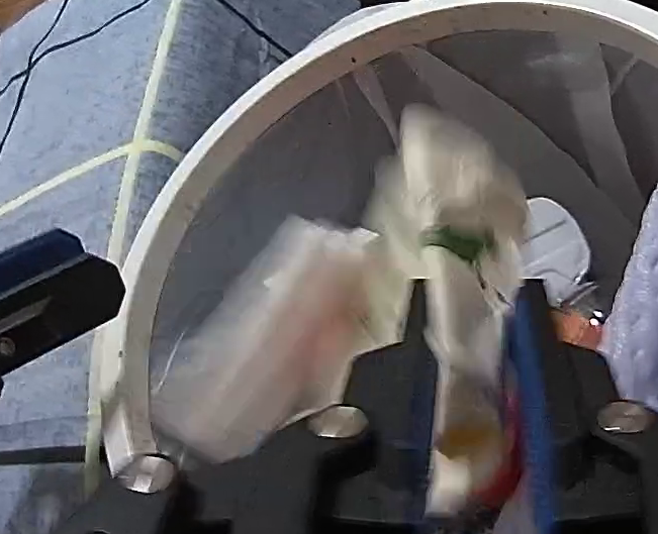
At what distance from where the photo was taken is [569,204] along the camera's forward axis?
0.28 m

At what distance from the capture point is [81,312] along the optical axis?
0.524ft

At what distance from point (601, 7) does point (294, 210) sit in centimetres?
15.8

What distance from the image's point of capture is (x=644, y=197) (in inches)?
9.52

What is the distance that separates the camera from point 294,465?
0.263 ft

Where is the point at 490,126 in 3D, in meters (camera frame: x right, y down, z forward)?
(0.072, -0.063, 0.267)

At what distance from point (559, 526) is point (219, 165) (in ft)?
0.72

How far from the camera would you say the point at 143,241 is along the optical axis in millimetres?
251

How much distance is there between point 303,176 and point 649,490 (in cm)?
22.8

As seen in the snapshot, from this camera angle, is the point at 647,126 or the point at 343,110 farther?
the point at 343,110

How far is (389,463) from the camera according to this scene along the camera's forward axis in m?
0.08

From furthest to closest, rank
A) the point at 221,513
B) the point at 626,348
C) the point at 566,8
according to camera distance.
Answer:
1. the point at 566,8
2. the point at 626,348
3. the point at 221,513

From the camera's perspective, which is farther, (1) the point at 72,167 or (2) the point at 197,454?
(1) the point at 72,167

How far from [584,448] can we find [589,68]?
0.579 ft

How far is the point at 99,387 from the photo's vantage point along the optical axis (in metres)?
0.23

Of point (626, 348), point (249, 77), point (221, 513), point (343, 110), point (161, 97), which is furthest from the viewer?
point (249, 77)

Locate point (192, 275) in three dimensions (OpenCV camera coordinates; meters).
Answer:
(-0.058, 0.005, 0.260)

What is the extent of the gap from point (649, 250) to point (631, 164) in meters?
0.10

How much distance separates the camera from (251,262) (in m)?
0.28

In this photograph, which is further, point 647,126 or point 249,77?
point 249,77

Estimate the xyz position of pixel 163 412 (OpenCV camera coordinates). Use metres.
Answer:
(-0.063, 0.056, 0.225)

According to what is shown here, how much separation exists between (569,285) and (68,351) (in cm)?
20.9

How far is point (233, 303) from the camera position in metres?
0.27
